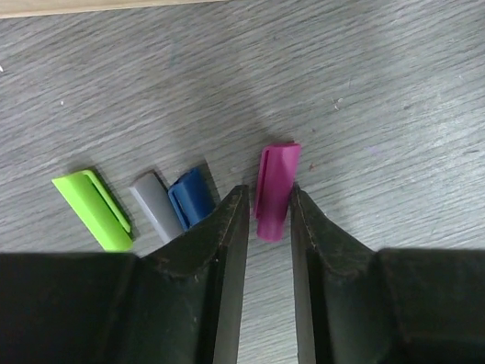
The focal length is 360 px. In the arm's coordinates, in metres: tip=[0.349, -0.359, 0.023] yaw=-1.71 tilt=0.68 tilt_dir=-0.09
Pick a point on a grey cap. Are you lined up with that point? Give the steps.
Grey cap: pixel (154, 206)
Where the gripper would land if it went straight down: (267, 194)
Error right in the picture ≈ -0.046 m
Error up in the picture ≈ -0.004 m
Picture right, in the arm's axes = (cos(yaw), sin(yaw)) = (cos(-1.71), sin(-1.71)) = (-0.139, -0.990)
Picture up, in the arm's axes = (-sin(yaw), cos(yaw)) = (0.990, -0.139)
Move = error right × picture right + error up × picture up = -0.046 × (-0.139, -0.990) + (-0.004) × (0.990, -0.139) = (0.002, 0.046) m
Goal = tip + move = (0.349, -0.359) + (0.002, 0.046) = (0.351, -0.313) m
Distance to move = √(0.002² + 0.046²) = 0.046 m
Lined up (within 0.02 m)? 0.046 ≥ 0.02, so no
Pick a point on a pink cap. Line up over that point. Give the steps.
Pink cap: pixel (277, 185)
Where the gripper would land if it went straight down: (267, 194)
Error right in the picture ≈ 0.004 m
Error up in the picture ≈ 0.006 m
Picture right, in the arm's axes = (cos(yaw), sin(yaw)) = (cos(-1.71), sin(-1.71)) = (-0.139, -0.990)
Picture up, in the arm's axes = (-sin(yaw), cos(yaw)) = (0.990, -0.139)
Move = error right × picture right + error up × picture up = 0.004 × (-0.139, -0.990) + 0.006 × (0.990, -0.139) = (0.005, -0.005) m
Goal = tip + move = (0.349, -0.359) + (0.005, -0.005) = (0.354, -0.364) m
Distance to move = √(0.005² + (-0.005)²) = 0.007 m
Already lined up (within 0.02 m)? 0.007 < 0.02, so yes
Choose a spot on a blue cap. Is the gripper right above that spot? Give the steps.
Blue cap: pixel (192, 197)
Where the gripper would land if it went straight down: (267, 194)
Error right in the picture ≈ -0.030 m
Error up in the picture ≈ 0.000 m
Picture right, in the arm's axes = (cos(yaw), sin(yaw)) = (cos(-1.71), sin(-1.71)) = (-0.139, -0.990)
Picture up, in the arm's axes = (-sin(yaw), cos(yaw)) = (0.990, -0.139)
Move = error right × picture right + error up × picture up = -0.030 × (-0.139, -0.990) + 0.000 × (0.990, -0.139) = (0.004, 0.030) m
Goal = tip + move = (0.349, -0.359) + (0.004, 0.030) = (0.353, -0.329) m
Distance to move = √(0.004² + 0.030²) = 0.030 m
Lined up (within 0.02 m)? 0.030 ≥ 0.02, so no
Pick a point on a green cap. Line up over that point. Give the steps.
Green cap: pixel (94, 210)
Where the gripper would land if it went straight down: (267, 194)
Error right in the picture ≈ -0.073 m
Error up in the picture ≈ -0.008 m
Picture right, in the arm's axes = (cos(yaw), sin(yaw)) = (cos(-1.71), sin(-1.71)) = (-0.139, -0.990)
Picture up, in the arm's axes = (-sin(yaw), cos(yaw)) = (0.990, -0.139)
Move = error right × picture right + error up × picture up = -0.073 × (-0.139, -0.990) + (-0.008) × (0.990, -0.139) = (0.002, 0.073) m
Goal = tip + move = (0.349, -0.359) + (0.002, 0.073) = (0.351, -0.286) m
Distance to move = √(0.002² + 0.073²) = 0.073 m
Already lined up (within 0.02 m)? 0.073 ≥ 0.02, so no
